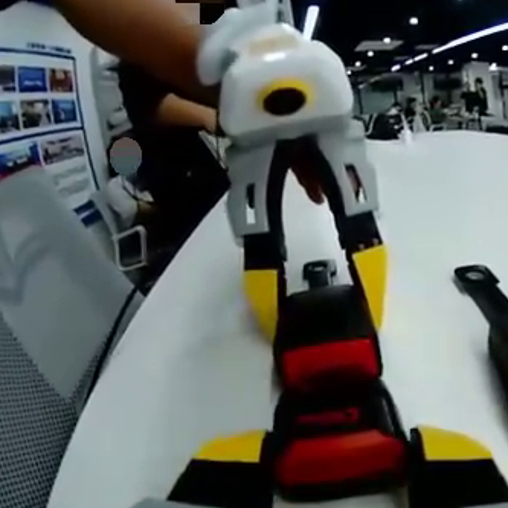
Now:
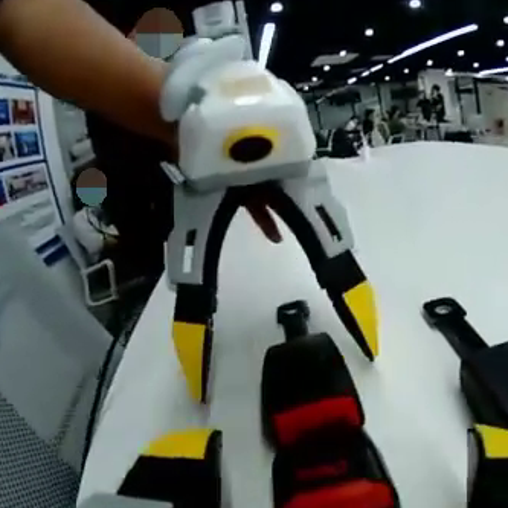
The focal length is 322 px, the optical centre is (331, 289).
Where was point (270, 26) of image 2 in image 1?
[314, 9]
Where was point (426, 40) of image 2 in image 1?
[471, 33]
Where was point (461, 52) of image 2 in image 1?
[506, 47]
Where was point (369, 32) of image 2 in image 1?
[414, 21]
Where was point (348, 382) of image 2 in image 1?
[369, 331]
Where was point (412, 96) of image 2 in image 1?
[455, 88]
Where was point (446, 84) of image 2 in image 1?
[489, 78]
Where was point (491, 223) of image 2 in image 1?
out of view
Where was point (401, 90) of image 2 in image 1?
[445, 81]
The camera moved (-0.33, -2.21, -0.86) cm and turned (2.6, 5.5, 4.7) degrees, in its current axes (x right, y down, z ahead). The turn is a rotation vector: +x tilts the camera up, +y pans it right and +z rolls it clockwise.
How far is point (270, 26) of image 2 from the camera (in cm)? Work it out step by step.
Same point in image 1: (314, 9)
Lens distortion: too large to triangulate
Depth by eye ≈ 319.3 cm
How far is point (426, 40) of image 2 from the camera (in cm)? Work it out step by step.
Same point in image 1: (471, 33)
Lens distortion: too large to triangulate
Depth by eye ≈ 423.5 cm
